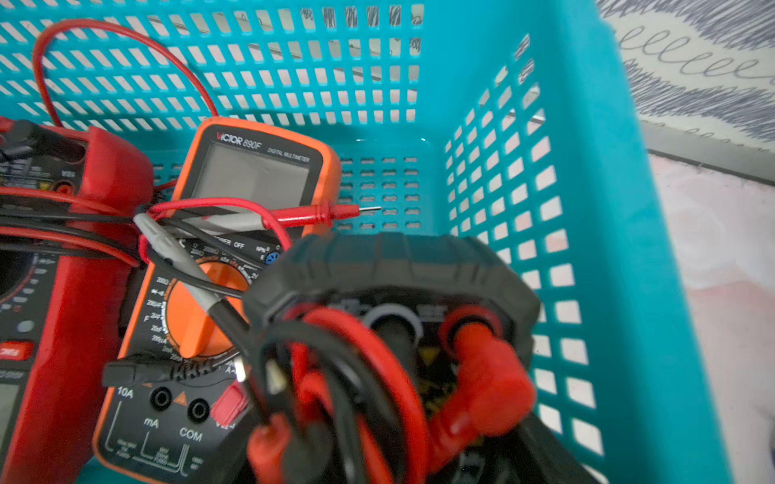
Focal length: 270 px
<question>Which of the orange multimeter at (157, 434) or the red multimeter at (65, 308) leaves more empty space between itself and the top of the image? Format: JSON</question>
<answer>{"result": "the orange multimeter"}</answer>
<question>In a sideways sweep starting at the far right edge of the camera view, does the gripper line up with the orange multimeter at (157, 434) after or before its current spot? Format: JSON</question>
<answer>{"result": "after"}</answer>
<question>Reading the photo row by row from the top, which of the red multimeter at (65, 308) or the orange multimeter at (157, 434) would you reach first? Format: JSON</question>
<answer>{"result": "the red multimeter"}</answer>
